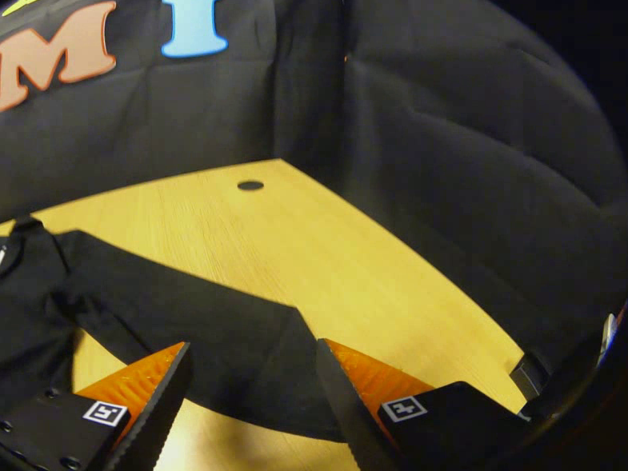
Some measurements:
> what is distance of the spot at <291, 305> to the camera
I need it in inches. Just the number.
9.9
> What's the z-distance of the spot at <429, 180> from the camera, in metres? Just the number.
0.728
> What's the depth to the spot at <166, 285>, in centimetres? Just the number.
24.9
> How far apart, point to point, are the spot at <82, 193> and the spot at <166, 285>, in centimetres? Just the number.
49.1
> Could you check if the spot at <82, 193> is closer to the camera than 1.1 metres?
yes
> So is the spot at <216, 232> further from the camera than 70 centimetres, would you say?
no
